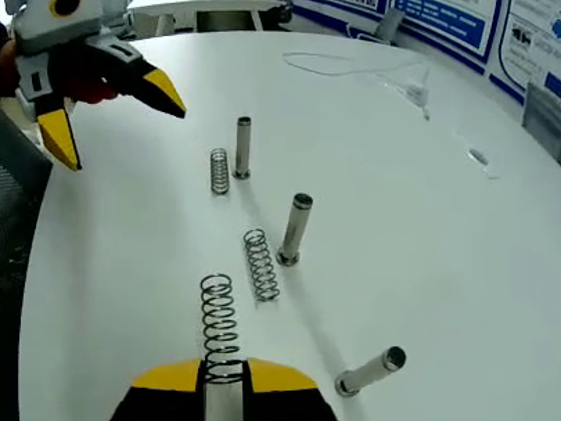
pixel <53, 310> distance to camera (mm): 146
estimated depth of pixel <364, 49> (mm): 804
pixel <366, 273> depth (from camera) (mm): 213
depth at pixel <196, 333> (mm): 161
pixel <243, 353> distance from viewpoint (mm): 157
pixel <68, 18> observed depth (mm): 152
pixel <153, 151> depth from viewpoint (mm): 279
